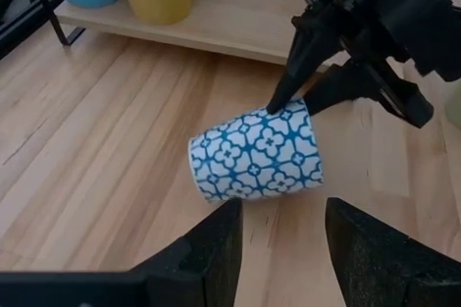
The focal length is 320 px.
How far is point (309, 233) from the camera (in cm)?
30.2
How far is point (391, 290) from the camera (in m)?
0.07
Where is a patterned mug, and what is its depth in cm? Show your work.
Pixel: (254, 160)
Endpoints: (192, 172), (315, 140)
Apparent span = √((315 - 192)² + (172 - 140)²) = 127 px
Real span ≈ 10.6 cm
Depth = focal length · real span / apparent span = 320 · 10.6 / 127 = 26.7 cm
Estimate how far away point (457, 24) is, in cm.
17.9
